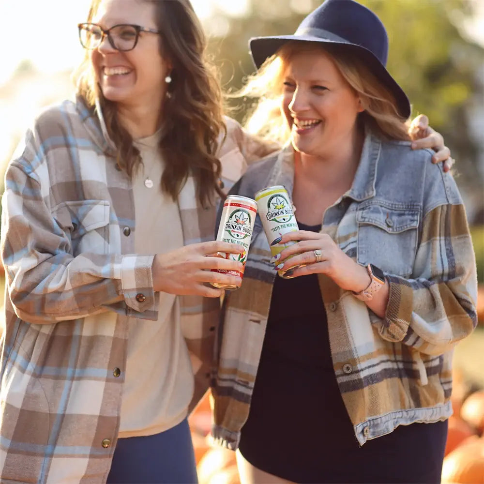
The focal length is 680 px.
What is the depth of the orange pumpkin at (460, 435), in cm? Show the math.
Edges: (445, 455), (473, 432)
Real size ~ 23.0 cm
Size in pixels = sqrt((473 - 445)**2 + (455 - 432)**2) = 36 px
Depth = focal length * real size / size in pixels = 680 * 23.0 / 36 = 434.4 cm
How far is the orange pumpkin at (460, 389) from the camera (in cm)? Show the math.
Edges: (460, 369), (458, 416)
Real size ~ 34.3 cm
Size in pixels = sqrt((460 - 458)**2 + (416 - 369)**2) = 47 px
Depth = focal length * real size / size in pixels = 680 * 34.3 / 47 = 496.3 cm
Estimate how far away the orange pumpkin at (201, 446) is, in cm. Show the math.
Edges: (191, 431), (197, 464)
Real size ~ 21.1 cm
Size in pixels = sqrt((197 - 191)**2 + (464 - 431)**2) = 34 px
Depth = focal length * real size / size in pixels = 680 * 21.1 / 34 = 422.0 cm
